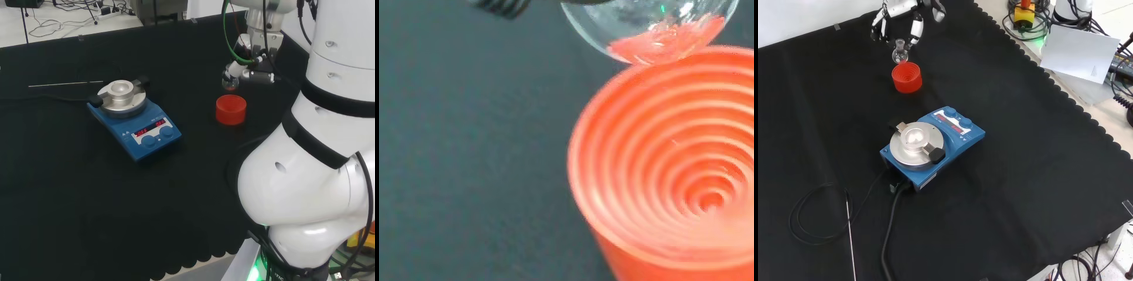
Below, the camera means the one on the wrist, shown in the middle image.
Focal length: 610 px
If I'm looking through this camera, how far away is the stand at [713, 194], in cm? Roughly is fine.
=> 24
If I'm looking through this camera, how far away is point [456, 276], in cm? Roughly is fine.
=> 27
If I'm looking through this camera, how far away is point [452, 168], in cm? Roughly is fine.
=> 30
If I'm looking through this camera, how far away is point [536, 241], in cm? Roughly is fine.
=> 27
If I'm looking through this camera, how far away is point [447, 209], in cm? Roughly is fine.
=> 29
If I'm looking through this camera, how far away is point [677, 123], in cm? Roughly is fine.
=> 24
